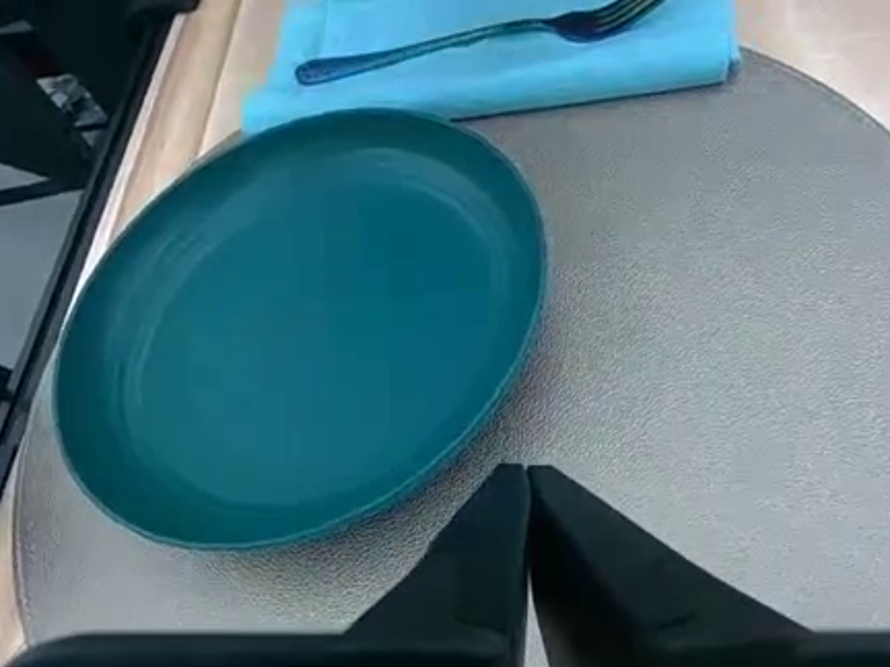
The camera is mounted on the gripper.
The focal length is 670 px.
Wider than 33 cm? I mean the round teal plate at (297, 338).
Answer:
No.
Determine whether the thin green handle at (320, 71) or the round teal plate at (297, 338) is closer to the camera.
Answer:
The round teal plate.
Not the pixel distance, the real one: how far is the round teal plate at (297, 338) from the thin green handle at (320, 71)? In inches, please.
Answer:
6.8 in.
